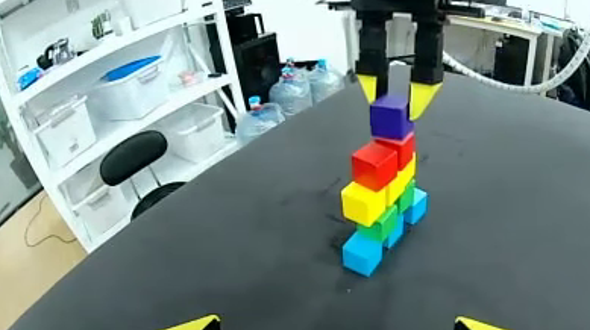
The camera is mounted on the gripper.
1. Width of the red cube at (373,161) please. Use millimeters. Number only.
44
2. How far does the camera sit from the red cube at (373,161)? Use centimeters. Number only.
27.5
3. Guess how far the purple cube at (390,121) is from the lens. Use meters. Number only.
0.262
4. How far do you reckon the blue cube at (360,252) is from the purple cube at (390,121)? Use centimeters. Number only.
12.9
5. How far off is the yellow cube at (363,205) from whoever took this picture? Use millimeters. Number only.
283
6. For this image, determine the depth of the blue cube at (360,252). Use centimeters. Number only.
31.2
